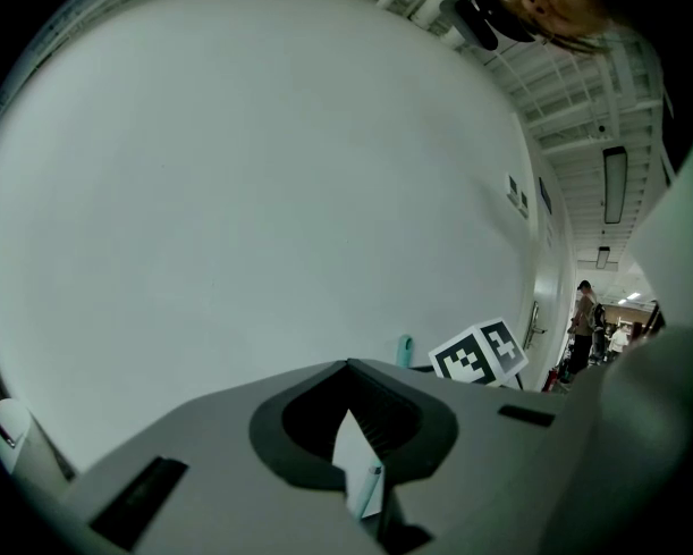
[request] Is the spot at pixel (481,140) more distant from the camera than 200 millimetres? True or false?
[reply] true
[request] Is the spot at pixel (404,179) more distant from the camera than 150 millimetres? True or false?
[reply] true
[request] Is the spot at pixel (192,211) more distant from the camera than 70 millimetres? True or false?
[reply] true
